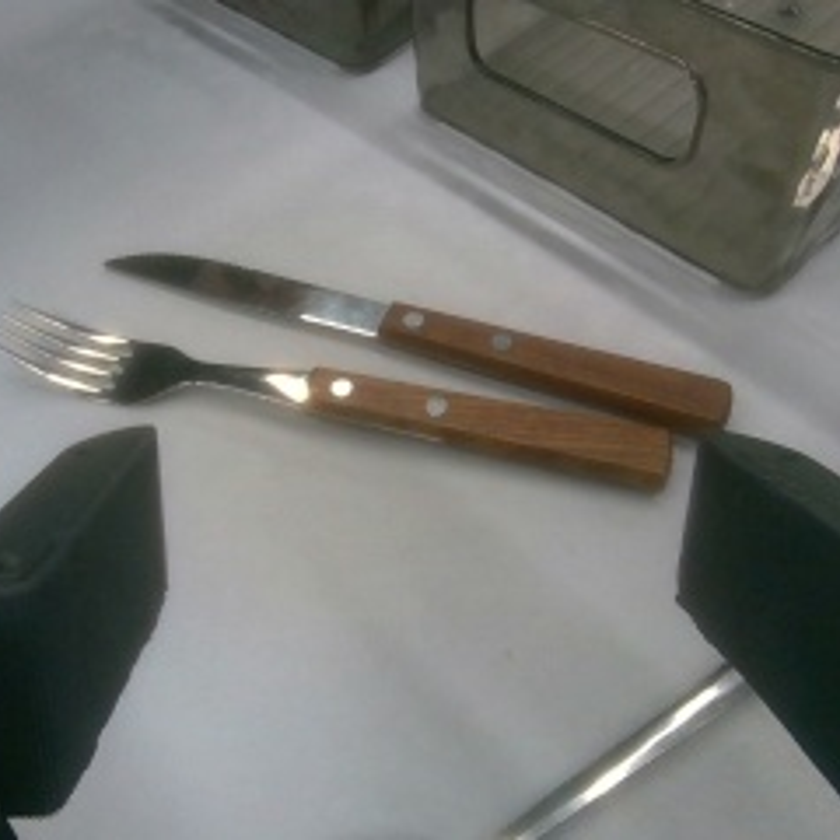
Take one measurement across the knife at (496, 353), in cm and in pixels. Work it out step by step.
True size ≈ 20.1 cm
Opposite edges: (118, 259), (729, 412)
Apparent size = √((729 - 118)² + (412 - 259)²) = 630 px
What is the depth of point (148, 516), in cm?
9.2
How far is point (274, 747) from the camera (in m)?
0.176
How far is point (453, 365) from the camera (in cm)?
22.4
